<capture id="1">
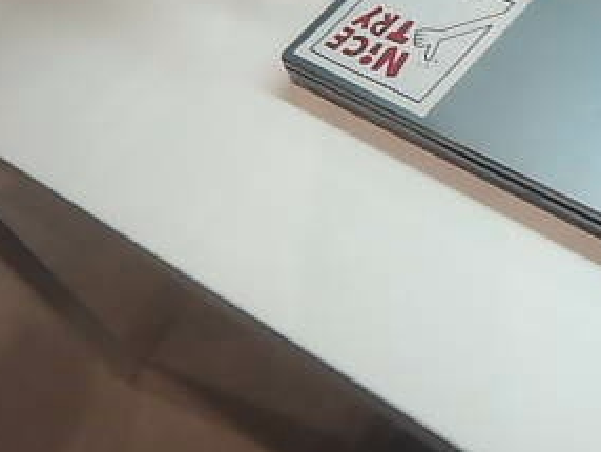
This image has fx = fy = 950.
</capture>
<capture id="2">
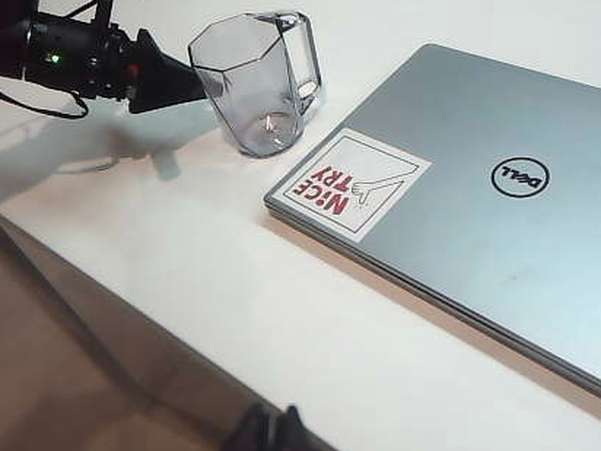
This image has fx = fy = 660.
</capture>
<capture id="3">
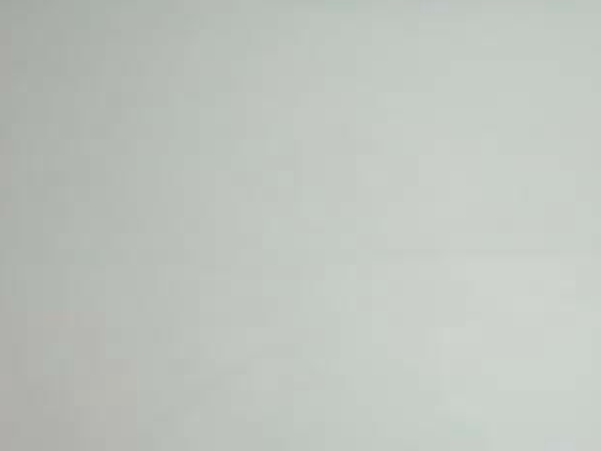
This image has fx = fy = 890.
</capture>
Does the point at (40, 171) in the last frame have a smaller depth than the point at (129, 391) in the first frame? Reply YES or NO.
YES

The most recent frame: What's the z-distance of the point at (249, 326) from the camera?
33.4 cm

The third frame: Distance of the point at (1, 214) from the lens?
40.6 cm

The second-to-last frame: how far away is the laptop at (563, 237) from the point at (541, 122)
11.3 cm

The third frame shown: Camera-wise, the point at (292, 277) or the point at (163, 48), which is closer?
The point at (292, 277)

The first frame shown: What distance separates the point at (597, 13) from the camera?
44.8 cm

